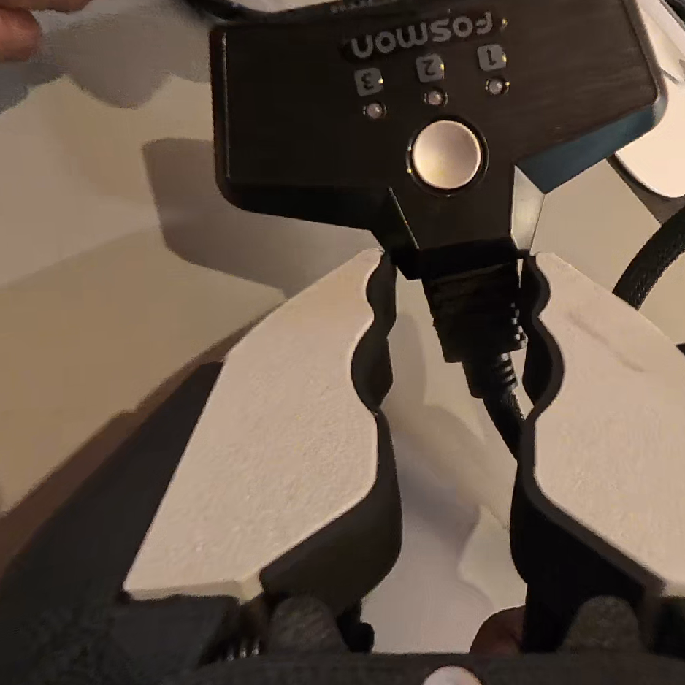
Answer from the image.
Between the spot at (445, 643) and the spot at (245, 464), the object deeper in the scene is the spot at (445, 643).
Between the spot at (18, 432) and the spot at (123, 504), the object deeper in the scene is the spot at (18, 432).
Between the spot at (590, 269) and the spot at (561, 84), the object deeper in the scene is the spot at (590, 269).
